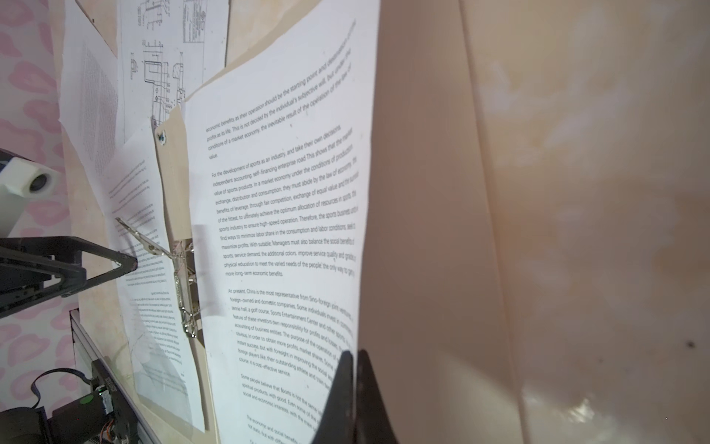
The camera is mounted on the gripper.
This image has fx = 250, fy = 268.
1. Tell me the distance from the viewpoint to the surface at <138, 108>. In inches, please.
10.4 inches
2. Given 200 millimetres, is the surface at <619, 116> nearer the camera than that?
yep
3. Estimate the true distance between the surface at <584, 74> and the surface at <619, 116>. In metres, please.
0.016 metres
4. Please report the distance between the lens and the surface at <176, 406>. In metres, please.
0.281 metres
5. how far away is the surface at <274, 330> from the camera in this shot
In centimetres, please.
16.5 centimetres
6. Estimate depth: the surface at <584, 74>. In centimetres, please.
7.7 centimetres
